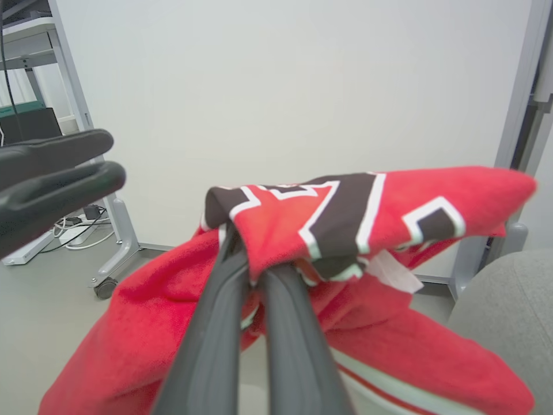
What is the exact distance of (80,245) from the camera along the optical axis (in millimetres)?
1077

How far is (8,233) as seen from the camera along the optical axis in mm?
68

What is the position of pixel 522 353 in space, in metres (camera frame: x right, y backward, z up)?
(0.243, -0.281, -0.144)

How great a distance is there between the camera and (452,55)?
504 mm

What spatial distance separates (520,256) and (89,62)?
953mm

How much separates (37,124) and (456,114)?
84.46 inches

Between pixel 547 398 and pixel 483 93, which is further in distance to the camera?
pixel 483 93

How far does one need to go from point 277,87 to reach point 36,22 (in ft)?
2.40

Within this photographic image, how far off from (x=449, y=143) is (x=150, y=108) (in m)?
0.68

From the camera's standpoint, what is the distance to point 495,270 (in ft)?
1.29

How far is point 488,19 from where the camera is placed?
469 mm

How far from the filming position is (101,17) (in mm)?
609

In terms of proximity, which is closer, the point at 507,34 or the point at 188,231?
the point at 507,34

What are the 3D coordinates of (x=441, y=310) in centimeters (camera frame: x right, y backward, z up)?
(41.6, -73.1, -26.1)

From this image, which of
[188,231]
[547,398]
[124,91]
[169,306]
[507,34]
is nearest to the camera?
[169,306]

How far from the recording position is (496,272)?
15.20 inches

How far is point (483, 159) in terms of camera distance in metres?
0.57

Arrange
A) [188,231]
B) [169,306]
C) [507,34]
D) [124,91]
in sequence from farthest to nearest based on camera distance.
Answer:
[188,231], [124,91], [507,34], [169,306]

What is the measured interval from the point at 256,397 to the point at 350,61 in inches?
26.88

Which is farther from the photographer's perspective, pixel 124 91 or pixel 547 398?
pixel 124 91

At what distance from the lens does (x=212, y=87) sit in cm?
62.8

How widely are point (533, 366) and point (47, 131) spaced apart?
2308 mm

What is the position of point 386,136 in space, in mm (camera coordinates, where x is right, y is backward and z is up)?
(224, -594, 146)
